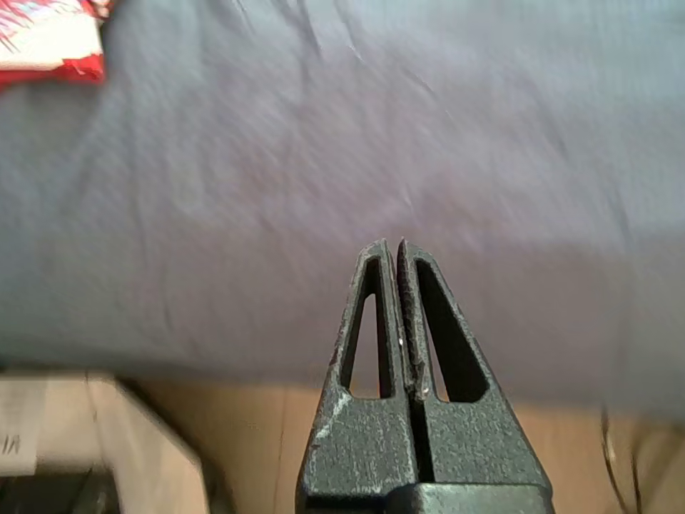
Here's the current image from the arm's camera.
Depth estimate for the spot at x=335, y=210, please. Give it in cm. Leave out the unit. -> 26
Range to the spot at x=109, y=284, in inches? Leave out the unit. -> 10
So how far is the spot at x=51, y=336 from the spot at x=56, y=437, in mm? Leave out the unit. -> 301
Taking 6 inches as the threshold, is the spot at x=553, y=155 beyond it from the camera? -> Yes
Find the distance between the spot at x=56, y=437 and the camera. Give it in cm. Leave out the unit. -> 51
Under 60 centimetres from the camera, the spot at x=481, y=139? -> Yes
